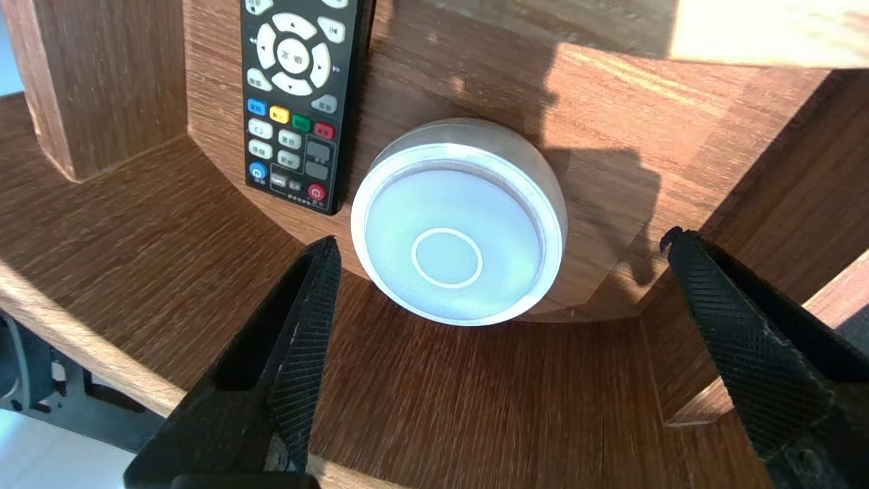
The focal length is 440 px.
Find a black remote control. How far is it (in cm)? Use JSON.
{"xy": [303, 36], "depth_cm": 17.9}
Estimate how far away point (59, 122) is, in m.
0.168
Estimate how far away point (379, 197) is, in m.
0.160
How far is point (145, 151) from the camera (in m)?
0.212
